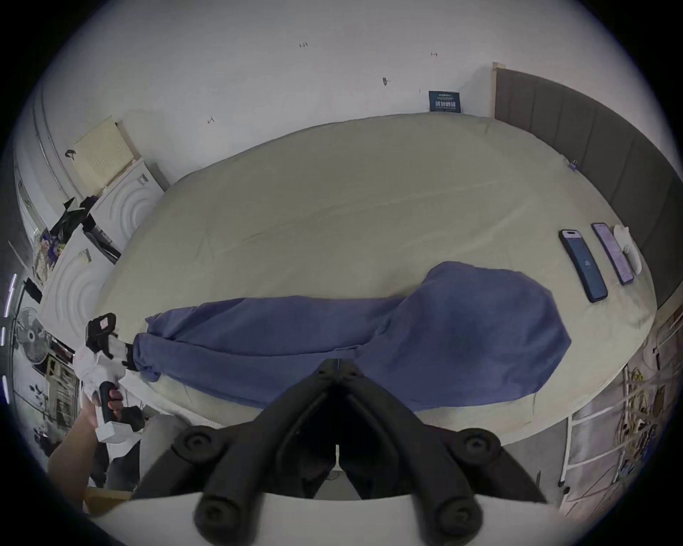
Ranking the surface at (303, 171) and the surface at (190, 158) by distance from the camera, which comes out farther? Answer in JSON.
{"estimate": "surface at (190, 158)"}

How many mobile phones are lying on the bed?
Two

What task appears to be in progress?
Folding a garment

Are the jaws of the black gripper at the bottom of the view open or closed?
Closed at the tips

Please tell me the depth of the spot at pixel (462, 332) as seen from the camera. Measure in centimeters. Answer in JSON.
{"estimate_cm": 15.5}

